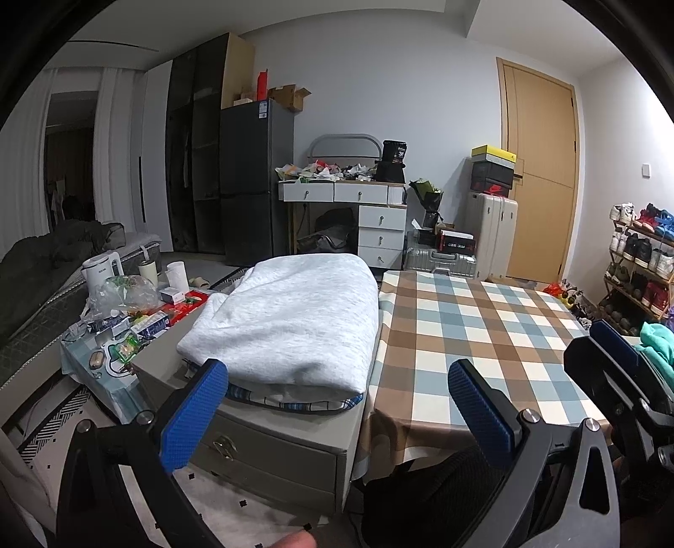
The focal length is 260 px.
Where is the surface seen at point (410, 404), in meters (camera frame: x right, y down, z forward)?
(0.109, 0.171, 0.344)

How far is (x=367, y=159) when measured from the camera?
1889mm

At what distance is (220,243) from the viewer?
206.3 centimetres

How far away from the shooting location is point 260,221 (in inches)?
72.07

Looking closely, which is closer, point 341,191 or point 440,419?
point 440,419

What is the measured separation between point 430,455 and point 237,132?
2.07m

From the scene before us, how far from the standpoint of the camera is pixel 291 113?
1.80 m

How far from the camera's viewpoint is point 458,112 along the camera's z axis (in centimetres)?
160.3

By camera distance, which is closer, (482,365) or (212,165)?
(482,365)

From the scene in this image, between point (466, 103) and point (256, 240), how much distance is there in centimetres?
210.0

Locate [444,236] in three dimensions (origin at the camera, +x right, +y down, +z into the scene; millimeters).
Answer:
(647, -308, 1439)

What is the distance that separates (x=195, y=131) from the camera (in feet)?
5.50

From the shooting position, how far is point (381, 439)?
0.32 meters

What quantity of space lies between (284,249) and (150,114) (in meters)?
2.03

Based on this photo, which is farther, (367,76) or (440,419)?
(367,76)

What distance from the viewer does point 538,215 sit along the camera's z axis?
1.67m

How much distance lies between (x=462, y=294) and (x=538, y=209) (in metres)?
1.79
